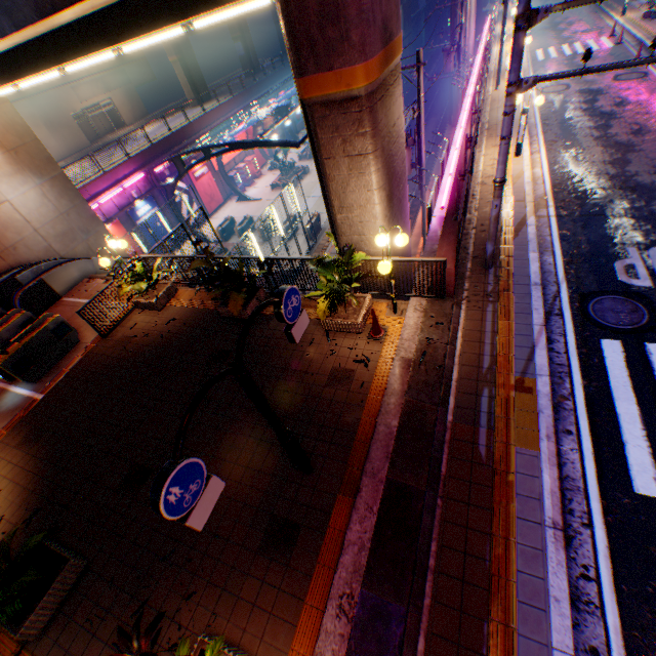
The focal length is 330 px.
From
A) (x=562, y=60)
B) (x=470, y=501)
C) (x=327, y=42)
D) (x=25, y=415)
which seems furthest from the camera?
(x=562, y=60)

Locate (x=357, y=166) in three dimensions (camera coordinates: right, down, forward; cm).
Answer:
(64, -355, 721)

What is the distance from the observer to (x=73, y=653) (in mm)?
4934

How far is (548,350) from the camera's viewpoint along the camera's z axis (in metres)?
7.04

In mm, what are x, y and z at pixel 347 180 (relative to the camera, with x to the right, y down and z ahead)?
(459, -3376, 7527)

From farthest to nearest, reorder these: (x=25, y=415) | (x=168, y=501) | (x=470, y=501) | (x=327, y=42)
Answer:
(x=25, y=415) > (x=327, y=42) > (x=470, y=501) > (x=168, y=501)

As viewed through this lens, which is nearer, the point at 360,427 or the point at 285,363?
the point at 360,427

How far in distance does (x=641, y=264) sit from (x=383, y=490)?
843cm

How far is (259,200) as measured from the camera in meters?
31.5

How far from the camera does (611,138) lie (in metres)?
12.7

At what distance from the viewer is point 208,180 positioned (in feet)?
100

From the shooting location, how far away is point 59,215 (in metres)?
16.5

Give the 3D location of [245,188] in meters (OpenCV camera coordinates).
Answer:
(-8.55, -14.50, 34.00)

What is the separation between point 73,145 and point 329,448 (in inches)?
1961

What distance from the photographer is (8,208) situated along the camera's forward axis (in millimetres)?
14672

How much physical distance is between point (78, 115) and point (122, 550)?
5093 cm

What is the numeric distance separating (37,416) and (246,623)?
7.88m

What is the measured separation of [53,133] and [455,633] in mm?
52242

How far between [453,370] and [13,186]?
19903mm

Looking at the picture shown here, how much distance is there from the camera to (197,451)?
6852 mm

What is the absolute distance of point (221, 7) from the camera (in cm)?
659

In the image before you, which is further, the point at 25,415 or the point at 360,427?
the point at 25,415

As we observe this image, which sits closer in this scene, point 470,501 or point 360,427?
point 470,501
